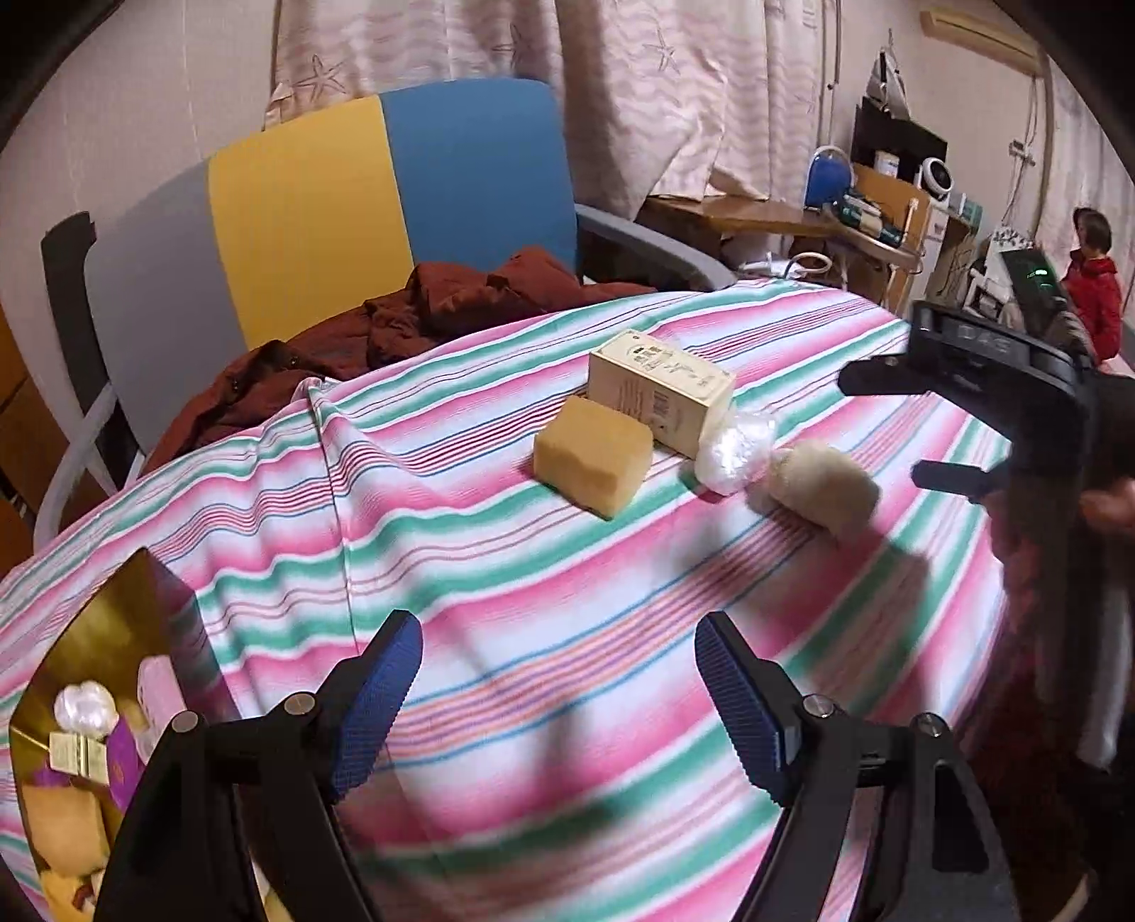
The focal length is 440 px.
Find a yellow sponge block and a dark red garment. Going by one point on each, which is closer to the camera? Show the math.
Yellow sponge block: pixel (593, 452), depth ≈ 25.6 cm
Dark red garment: pixel (447, 302), depth ≈ 55.1 cm
Compare the depths: 25.6 < 55.1
Closer to the camera: yellow sponge block
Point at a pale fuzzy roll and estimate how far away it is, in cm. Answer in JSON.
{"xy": [814, 478], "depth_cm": 23.3}
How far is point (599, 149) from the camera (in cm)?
75.1
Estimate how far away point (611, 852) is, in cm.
13.7
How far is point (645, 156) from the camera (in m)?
0.754
